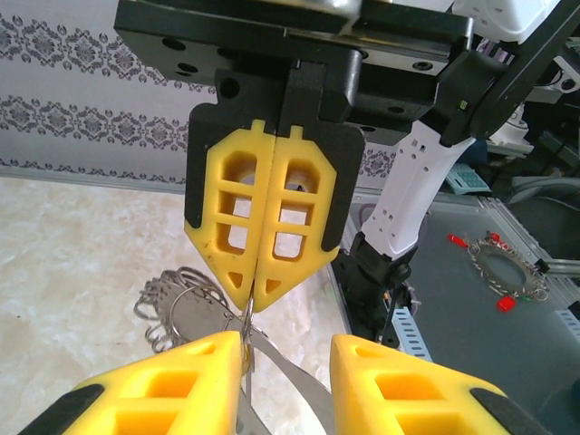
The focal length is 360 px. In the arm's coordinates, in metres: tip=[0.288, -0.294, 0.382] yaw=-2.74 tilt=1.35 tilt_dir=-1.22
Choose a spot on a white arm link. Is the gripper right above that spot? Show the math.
White arm link: pixel (412, 190)
Going straight down, the gripper lands: below the image
Error right in the image ≈ 0.179 m
Error up in the image ≈ 0.297 m
Image right, in the arm's axes = (cos(yaw), sin(yaw)) = (cos(-2.74), sin(-2.74)) = (-0.920, -0.391)
Image up, in the arm's axes = (-sin(yaw), cos(yaw)) = (0.391, -0.920)
Move = error right · image right + error up · image up = 0.179 · (-0.920, -0.391) + 0.297 · (0.391, -0.920) = (-0.049, -0.343) m
Goal = tip + move = (0.288, -0.294) + (-0.049, -0.343) = (0.239, -0.637) m
Distance to move = √((-0.049)² + (-0.343)²) = 0.346 m
Lined up (within 0.02 m)? 0.346 ≥ 0.02, so no
